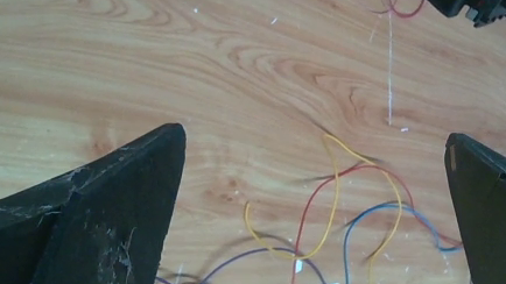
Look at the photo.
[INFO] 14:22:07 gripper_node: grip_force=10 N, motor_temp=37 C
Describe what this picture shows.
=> A gripper's two dark fingers are over a wood-grain surface with loose yellow, red, blue and purple wires, small white scraps and a black object at the top right.
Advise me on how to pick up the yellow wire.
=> Pinch it gently where it is clear of the other wires, then lift slowly so it doesn't tangle.
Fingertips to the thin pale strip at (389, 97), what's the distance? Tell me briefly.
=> Roughly 287 millimeters.
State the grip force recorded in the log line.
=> 10 N
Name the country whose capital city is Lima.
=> Peru
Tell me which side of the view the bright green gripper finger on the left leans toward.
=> The left finger is black, not green; it leans right.
